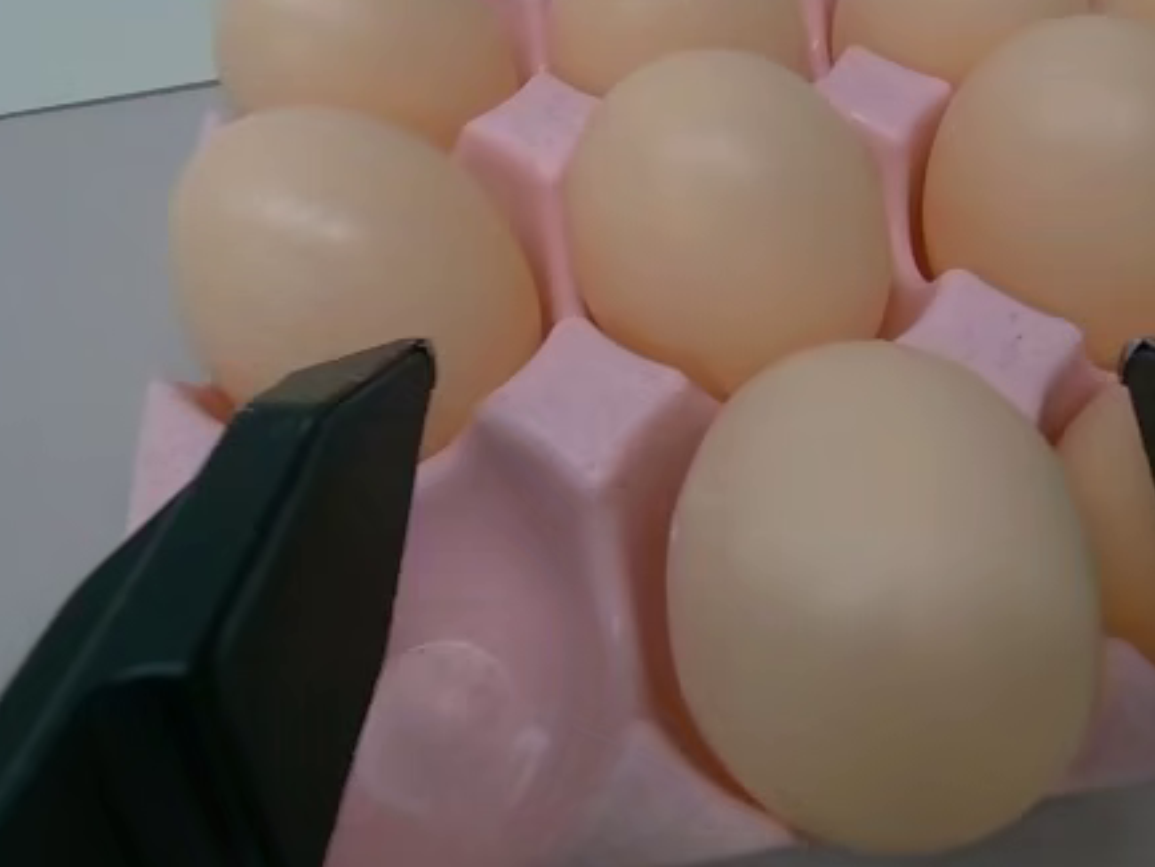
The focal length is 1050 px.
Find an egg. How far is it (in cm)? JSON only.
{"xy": [881, 596], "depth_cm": 8.4}
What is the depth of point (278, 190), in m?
0.114
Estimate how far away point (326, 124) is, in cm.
11.9
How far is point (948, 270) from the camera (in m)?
0.127
